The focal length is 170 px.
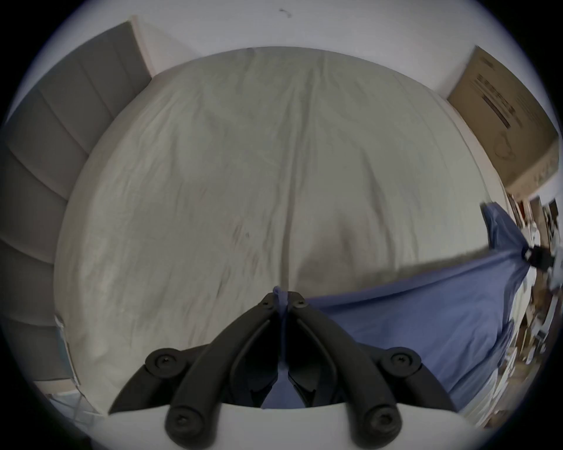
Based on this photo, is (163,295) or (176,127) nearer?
(163,295)

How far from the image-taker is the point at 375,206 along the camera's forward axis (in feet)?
0.527

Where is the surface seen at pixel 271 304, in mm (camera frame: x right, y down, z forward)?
(-6, 46, 90)

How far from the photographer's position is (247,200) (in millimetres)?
160

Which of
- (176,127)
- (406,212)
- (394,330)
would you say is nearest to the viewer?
(394,330)

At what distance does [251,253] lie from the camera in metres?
0.144

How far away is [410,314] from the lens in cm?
12.8

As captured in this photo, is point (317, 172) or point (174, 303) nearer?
point (174, 303)

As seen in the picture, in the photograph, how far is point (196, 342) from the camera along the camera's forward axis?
0.382 feet

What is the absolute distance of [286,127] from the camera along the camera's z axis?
0.644 ft

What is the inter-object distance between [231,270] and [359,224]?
0.128m

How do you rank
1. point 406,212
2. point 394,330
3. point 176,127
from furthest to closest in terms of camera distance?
point 176,127 > point 406,212 > point 394,330

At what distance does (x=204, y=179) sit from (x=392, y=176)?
0.227 meters

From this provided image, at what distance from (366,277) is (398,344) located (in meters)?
0.092

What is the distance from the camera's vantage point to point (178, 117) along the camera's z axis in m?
0.215

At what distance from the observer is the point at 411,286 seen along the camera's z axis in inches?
5.26

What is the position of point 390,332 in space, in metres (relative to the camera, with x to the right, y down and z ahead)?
(0.111, 0.110, 0.124)

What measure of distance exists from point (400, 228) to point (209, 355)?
0.643ft

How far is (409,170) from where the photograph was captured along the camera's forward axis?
7.12 inches

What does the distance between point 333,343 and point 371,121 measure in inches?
11.71

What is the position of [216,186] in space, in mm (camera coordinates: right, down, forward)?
(-69, -41, 166)

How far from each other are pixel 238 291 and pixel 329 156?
17.2 cm

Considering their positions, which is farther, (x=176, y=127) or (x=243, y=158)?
(x=176, y=127)
